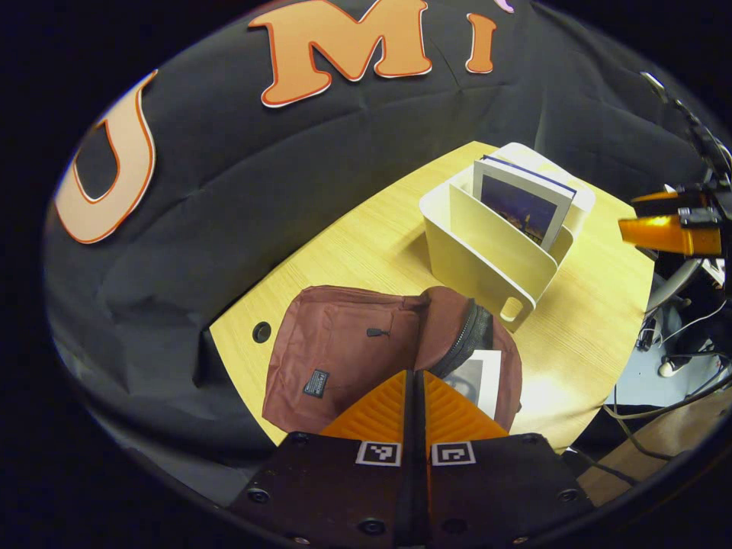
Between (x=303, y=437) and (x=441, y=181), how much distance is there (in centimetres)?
76.9

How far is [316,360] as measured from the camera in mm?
374

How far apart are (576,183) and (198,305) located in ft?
3.115

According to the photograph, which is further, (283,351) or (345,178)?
(345,178)

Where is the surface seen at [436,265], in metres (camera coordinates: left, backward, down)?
(-0.138, -0.464, -0.020)

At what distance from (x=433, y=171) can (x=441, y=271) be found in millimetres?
472

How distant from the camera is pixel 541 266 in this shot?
32.5 cm

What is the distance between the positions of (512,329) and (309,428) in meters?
0.400

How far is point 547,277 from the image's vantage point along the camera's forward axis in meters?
0.327

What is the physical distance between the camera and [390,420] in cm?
8.8

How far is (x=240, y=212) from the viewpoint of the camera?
1.365 ft

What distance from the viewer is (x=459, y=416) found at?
8.4 centimetres

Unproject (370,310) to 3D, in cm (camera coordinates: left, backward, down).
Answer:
(-0.6, -39.8, 6.8)

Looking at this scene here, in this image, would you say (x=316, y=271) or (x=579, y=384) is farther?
(x=316, y=271)

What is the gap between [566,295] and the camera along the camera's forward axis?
0.384m

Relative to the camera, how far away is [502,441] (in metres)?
0.056

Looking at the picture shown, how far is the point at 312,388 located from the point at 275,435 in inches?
7.88

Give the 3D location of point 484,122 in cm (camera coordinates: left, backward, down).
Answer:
(-42.4, -68.9, -68.3)

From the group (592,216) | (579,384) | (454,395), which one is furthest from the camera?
(592,216)

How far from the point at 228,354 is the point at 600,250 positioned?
99.6 centimetres

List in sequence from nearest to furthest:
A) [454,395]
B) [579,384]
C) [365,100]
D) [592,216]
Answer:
[454,395] → [579,384] → [365,100] → [592,216]

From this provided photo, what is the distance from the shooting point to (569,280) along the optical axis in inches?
15.73

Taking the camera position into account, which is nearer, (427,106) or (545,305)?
(545,305)
